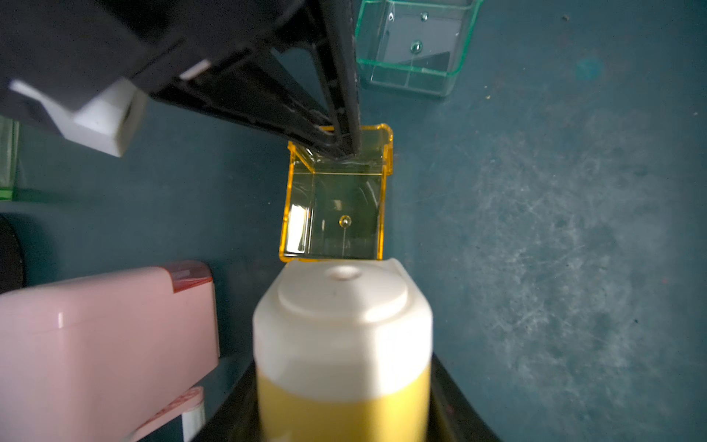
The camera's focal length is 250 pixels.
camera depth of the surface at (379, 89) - 137 mm.
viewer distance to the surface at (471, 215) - 124 mm.
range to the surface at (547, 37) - 118 mm.
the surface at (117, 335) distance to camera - 100 mm.
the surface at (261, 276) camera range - 151 mm.
